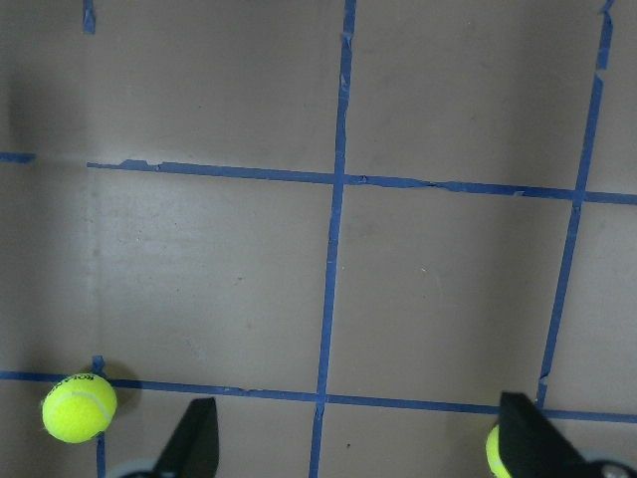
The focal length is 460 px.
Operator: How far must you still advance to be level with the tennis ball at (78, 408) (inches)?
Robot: 10.9 inches
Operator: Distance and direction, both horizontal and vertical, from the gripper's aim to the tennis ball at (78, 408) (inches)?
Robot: left: 9.8 inches; down: 5.5 inches
